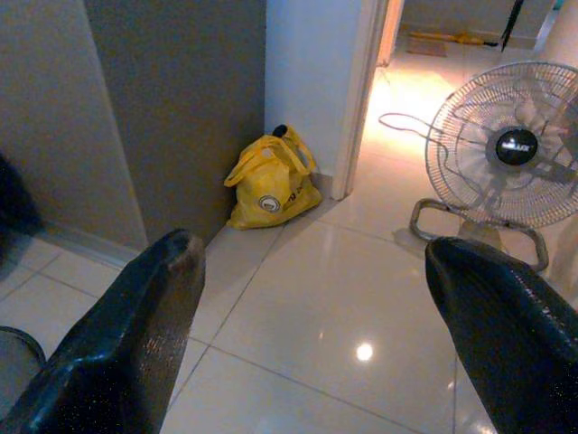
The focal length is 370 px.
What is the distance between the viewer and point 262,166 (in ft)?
3.38

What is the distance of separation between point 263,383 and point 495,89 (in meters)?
0.93

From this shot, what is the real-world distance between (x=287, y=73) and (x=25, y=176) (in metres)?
0.78

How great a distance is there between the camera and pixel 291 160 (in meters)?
1.07

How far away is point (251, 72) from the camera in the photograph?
3.408 feet

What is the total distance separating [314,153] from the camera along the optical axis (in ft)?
3.99

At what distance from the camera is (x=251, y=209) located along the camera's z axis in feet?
3.54

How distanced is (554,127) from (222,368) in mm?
985

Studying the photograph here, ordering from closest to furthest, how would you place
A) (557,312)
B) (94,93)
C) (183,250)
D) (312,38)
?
(557,312), (183,250), (94,93), (312,38)

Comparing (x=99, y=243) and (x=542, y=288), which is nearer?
(x=542, y=288)

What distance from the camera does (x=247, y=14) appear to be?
36.80 inches

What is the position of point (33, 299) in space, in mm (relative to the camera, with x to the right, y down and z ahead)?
(-648, 218, 926)

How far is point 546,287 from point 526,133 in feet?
3.37

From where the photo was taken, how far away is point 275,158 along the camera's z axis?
3.393ft

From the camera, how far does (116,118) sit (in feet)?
2.14

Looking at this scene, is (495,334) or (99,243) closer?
(495,334)

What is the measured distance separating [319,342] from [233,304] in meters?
0.24

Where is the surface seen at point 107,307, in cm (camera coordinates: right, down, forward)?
(-3.3, 1.7, 6.6)

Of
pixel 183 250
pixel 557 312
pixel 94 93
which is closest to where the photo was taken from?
pixel 557 312

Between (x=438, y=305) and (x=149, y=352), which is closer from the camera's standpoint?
(x=149, y=352)

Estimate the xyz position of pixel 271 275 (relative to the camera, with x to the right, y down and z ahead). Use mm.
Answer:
(-52, 170, 1010)

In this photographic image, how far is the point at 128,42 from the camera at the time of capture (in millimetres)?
631

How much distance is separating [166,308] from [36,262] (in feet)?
3.85
